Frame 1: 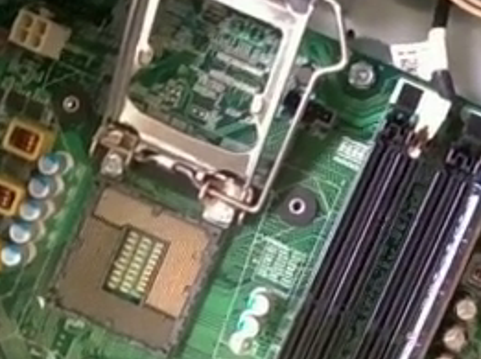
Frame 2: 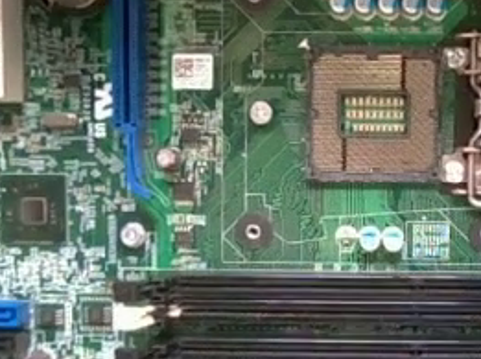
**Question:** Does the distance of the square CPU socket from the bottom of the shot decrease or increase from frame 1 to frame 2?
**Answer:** increase

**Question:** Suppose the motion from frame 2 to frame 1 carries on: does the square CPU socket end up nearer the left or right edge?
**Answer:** left

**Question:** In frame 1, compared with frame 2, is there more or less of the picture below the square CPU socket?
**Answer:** less

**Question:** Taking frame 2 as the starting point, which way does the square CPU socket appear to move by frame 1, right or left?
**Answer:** left

